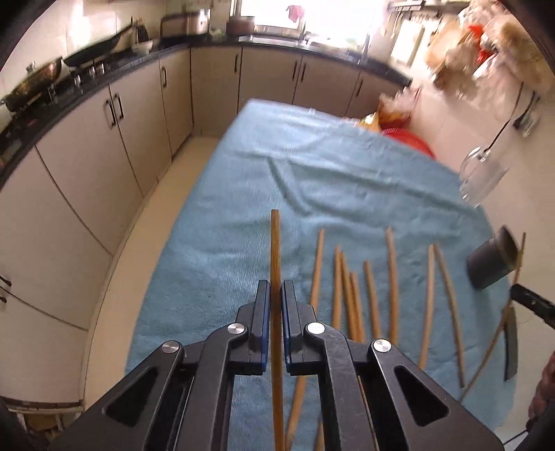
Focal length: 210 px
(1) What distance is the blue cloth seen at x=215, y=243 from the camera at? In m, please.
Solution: Looks like 0.219 m.
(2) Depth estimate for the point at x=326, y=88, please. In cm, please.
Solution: That's 111.3 cm.
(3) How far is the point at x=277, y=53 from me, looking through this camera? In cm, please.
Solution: Depth: 95.5 cm.
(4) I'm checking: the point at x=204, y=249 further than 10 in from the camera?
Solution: No.
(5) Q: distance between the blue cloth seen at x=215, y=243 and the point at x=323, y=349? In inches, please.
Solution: I get 6.9 in.
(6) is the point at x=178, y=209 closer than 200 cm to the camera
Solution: Yes.
